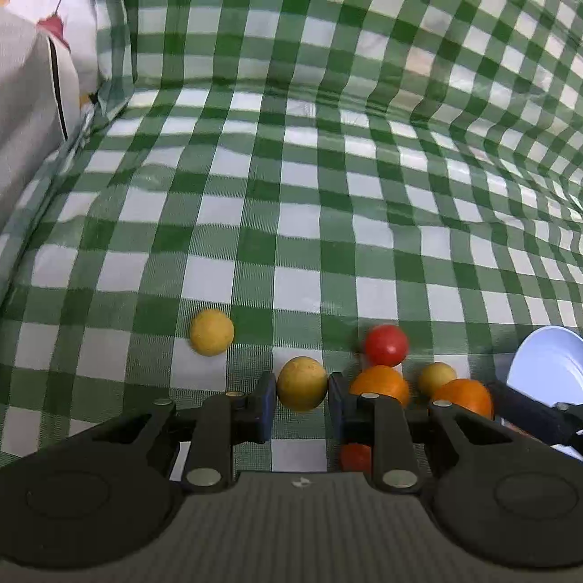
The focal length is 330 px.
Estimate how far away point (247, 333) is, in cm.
21.0
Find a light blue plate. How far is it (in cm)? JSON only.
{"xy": [555, 367], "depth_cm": 24.9}
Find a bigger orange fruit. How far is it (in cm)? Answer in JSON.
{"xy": [380, 379], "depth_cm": 19.0}
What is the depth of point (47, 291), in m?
0.182
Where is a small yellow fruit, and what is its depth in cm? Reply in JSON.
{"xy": [211, 328], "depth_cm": 18.5}
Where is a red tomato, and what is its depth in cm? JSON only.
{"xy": [385, 343], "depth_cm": 21.0}
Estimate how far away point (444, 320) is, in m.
0.252
